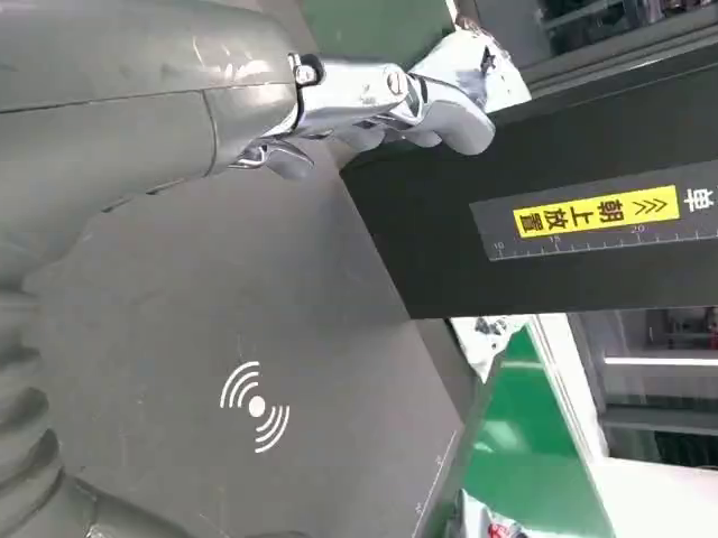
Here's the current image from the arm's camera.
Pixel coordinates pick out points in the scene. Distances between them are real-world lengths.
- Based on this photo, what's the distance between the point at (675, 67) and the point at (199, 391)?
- 28.9 centimeters
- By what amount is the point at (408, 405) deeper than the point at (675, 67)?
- 18.3 centimeters
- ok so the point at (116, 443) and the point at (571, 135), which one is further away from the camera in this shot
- The point at (571, 135)
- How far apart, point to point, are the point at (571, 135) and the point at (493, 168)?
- 5.1 centimeters
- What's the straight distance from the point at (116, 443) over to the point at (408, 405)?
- 25.5 centimeters
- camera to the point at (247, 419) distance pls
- 27.1 centimeters
